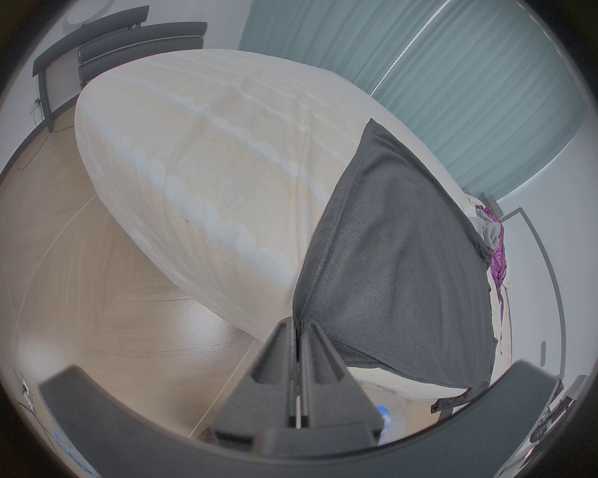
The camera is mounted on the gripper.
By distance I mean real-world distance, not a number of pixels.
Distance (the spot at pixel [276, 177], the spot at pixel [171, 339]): 504 millimeters
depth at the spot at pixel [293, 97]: 215 millimeters
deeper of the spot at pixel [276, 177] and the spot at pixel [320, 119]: the spot at pixel [320, 119]
